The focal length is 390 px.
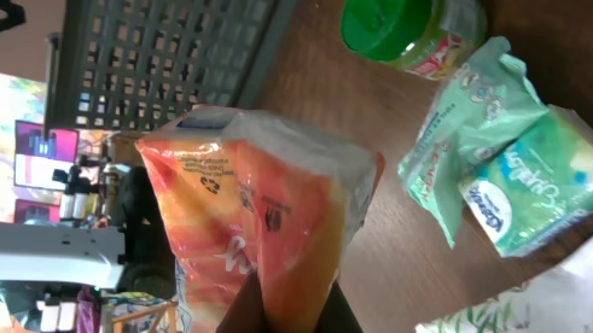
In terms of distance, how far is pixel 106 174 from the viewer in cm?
231.9

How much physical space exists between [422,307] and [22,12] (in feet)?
1.407

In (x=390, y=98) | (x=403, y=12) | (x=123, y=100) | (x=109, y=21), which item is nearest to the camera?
(x=403, y=12)

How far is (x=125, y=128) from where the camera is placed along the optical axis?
1.816 feet

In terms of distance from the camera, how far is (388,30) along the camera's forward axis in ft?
0.804

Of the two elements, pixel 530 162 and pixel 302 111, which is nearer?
pixel 530 162

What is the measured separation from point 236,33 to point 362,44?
1.004ft

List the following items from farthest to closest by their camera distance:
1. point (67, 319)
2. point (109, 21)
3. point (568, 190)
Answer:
point (67, 319)
point (109, 21)
point (568, 190)

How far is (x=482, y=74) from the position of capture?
234mm

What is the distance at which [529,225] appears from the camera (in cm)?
21.1

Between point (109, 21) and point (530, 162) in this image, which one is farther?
point (109, 21)

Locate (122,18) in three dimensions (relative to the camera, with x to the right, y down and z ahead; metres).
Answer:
(-0.206, -0.176, 0.451)

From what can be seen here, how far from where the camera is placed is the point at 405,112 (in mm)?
340

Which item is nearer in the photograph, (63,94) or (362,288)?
(362,288)

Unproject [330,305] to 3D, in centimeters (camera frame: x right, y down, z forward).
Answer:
(0.6, 2.7, 7.6)

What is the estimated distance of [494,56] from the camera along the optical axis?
0.241 m

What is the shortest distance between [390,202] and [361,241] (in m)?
0.051

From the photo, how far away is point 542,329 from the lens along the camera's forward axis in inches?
7.45

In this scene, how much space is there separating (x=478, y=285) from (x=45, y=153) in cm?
276.0

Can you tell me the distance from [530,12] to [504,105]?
87 mm

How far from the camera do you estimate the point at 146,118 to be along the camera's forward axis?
558 millimetres

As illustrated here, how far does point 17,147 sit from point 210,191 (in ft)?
9.171

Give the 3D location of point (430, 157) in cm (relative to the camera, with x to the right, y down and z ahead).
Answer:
(8.4, -0.6, 24.7)
